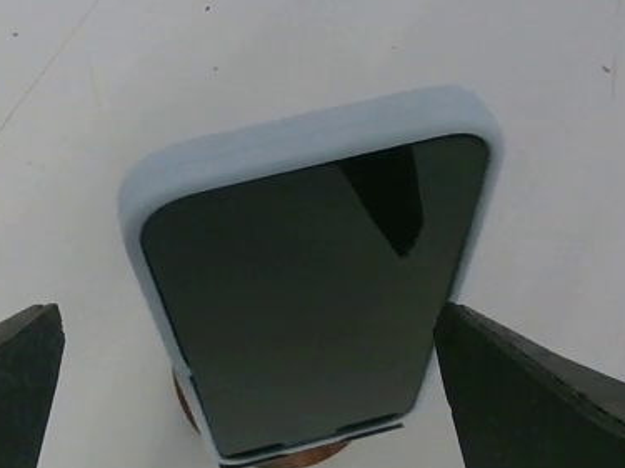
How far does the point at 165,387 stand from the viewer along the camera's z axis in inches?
11.16

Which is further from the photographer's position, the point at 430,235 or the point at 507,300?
the point at 507,300

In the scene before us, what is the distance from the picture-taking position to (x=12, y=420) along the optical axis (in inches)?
4.53

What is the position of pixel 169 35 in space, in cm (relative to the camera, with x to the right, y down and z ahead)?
(-7.6, -10.5, 34.2)

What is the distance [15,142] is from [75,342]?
10.7 cm

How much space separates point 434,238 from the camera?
0.143 meters

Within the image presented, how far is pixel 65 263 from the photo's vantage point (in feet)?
0.971

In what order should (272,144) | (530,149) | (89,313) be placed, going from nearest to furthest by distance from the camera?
1. (272,144)
2. (89,313)
3. (530,149)

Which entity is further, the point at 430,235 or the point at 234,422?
the point at 234,422

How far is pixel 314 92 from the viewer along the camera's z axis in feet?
1.117

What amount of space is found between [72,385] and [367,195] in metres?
0.206

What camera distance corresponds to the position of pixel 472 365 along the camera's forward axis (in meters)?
0.130

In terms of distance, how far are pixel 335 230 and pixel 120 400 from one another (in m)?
0.187

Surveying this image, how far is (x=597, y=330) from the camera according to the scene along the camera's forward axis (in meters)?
0.315

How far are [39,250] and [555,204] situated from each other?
0.253m

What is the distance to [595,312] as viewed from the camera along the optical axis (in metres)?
0.318

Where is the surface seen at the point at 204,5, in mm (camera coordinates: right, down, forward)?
(-59, -124, 350)

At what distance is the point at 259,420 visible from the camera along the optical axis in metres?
0.207

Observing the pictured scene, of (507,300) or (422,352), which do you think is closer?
(422,352)

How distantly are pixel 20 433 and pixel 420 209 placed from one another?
89 millimetres

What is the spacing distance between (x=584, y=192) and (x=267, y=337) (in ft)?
0.764

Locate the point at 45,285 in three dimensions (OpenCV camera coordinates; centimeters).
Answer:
(-12.3, 2.4, 29.2)

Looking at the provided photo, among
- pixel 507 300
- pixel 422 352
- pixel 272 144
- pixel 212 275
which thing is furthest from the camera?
pixel 507 300
